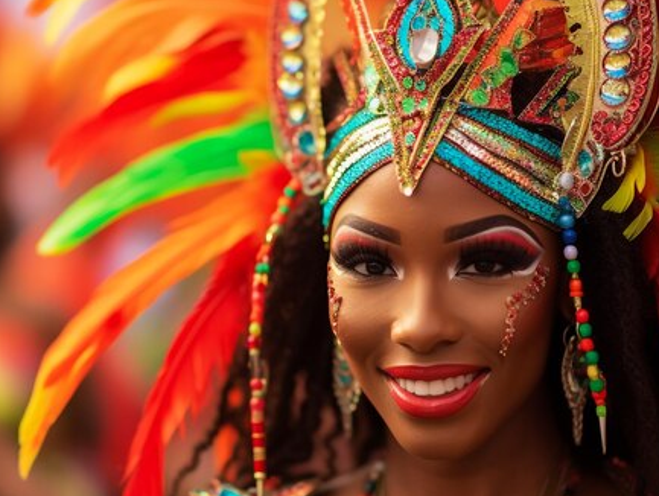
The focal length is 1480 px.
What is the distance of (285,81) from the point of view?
2.49 metres

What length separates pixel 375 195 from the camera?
2.24m

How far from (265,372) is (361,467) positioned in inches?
10.1

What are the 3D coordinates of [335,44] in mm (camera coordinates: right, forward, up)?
(11, 2558, 351)

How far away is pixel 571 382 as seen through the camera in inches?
92.7

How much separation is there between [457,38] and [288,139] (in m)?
0.39

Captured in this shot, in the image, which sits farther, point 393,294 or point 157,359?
point 157,359

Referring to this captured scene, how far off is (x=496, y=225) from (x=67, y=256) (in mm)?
3169

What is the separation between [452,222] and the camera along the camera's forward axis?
7.15 ft

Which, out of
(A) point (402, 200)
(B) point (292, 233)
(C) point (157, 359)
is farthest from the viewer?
(C) point (157, 359)

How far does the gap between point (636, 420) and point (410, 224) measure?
1.77 feet

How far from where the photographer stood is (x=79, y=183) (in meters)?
5.17

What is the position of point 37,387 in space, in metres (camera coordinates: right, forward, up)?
(-0.51, 2.61, -0.25)

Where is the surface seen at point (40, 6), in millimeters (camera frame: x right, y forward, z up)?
(-520, 2666, 434)

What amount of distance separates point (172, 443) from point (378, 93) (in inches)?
87.9

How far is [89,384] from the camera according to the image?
16.5ft

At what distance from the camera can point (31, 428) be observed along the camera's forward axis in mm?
2577

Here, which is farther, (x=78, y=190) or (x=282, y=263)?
(x=78, y=190)

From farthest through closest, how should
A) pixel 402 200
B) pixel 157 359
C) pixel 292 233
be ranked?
pixel 157 359 > pixel 292 233 > pixel 402 200

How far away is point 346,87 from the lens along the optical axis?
240 cm

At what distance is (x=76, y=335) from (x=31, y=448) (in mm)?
212

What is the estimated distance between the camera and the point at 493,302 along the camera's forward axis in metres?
2.19

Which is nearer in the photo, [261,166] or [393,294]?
[393,294]
